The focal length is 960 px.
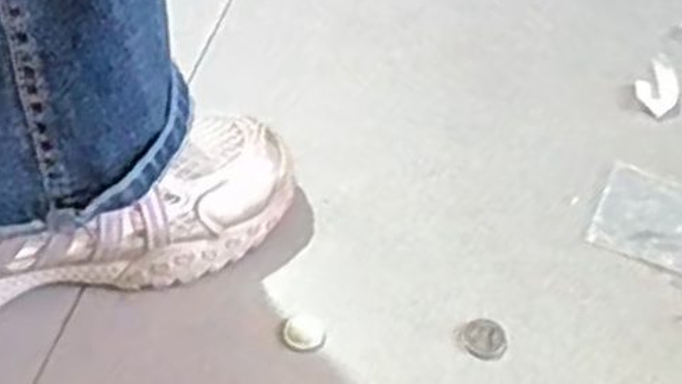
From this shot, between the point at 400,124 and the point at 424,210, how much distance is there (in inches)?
2.59

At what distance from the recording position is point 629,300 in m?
0.481

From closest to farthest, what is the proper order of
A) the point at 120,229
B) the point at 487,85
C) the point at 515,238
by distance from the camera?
the point at 120,229, the point at 515,238, the point at 487,85

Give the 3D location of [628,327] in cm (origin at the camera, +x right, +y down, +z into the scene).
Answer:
(13.5, 6.4, 47.1)

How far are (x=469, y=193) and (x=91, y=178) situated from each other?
0.217 m

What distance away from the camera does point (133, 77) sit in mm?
380

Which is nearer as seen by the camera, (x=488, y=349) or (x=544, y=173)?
(x=488, y=349)

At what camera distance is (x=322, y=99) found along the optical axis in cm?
57.4

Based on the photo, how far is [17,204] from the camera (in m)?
0.403

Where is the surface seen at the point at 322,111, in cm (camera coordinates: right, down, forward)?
(-1.1, -4.8, 56.8)

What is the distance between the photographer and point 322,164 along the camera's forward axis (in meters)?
0.536

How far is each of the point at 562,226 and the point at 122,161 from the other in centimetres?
23.8

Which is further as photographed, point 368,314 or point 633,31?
point 633,31

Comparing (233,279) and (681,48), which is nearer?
(233,279)

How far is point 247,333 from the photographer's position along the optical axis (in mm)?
470

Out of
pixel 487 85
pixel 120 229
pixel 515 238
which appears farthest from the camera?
pixel 487 85

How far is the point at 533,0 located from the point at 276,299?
11.30 inches

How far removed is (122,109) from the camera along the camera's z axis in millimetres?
384

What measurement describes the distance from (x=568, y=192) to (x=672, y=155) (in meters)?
0.065

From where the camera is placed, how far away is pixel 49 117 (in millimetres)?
386

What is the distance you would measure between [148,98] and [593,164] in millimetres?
263

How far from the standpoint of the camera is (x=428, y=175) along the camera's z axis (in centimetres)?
53.4

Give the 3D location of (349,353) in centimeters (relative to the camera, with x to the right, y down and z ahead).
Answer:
(0.4, 7.7, 46.3)
